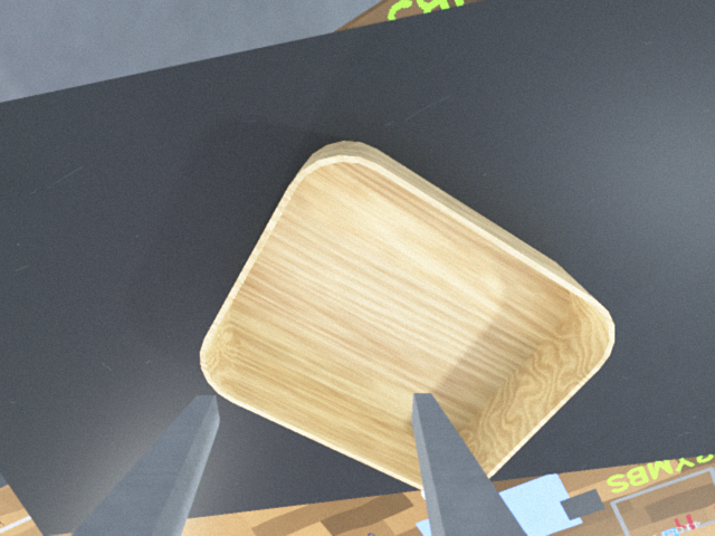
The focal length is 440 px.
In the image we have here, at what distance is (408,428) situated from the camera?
32.0 cm

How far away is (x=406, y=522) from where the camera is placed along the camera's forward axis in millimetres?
366

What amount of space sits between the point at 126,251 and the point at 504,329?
0.802 ft

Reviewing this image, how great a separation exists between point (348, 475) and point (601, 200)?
266mm

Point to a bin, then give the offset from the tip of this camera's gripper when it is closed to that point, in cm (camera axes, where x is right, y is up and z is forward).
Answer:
(399, 318), offset (3.9, 0.6, 16.1)

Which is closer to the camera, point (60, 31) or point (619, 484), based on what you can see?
point (619, 484)

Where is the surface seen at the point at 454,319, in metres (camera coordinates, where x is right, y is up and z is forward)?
(0.063, -0.034, 0.285)

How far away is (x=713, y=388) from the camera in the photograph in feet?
1.009

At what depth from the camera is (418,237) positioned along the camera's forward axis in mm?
263

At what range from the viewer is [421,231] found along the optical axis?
0.262 meters

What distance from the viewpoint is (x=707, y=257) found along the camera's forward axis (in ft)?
0.883

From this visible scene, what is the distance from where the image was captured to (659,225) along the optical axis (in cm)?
26.2

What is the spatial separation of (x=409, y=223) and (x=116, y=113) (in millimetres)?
173

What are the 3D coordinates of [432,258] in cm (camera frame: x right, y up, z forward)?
(4.6, 0.6, 26.8)

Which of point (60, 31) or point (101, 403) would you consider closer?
point (101, 403)

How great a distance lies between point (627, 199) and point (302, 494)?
31.4 centimetres

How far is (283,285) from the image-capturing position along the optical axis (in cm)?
27.7
